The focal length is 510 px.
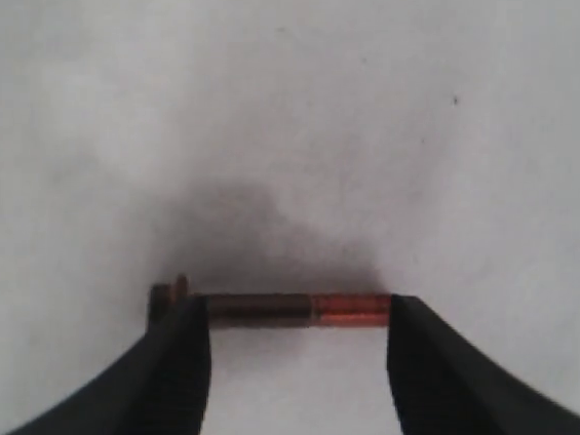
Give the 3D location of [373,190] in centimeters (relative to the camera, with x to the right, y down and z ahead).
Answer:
(2.8, -0.9, 17.3)

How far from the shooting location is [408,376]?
104mm

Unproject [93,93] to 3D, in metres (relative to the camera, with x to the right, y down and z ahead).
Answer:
(-0.064, -0.040, 0.165)

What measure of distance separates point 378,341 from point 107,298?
91 mm

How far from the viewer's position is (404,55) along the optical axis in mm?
173

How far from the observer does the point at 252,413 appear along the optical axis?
0.17 m

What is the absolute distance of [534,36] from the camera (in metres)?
0.18

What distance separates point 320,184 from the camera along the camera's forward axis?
0.563ft

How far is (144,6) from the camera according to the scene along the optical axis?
0.17 metres

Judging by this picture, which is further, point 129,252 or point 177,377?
point 129,252

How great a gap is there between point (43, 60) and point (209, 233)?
77 mm

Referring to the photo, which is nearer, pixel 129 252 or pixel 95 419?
pixel 95 419

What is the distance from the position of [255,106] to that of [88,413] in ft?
0.39

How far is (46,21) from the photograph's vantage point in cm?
16.4

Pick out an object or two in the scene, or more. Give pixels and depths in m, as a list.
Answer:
- bolt (262,311): 0.147 m

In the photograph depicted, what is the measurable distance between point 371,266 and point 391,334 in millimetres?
58

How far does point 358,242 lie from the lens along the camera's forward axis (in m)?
0.17

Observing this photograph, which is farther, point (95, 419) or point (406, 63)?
point (406, 63)
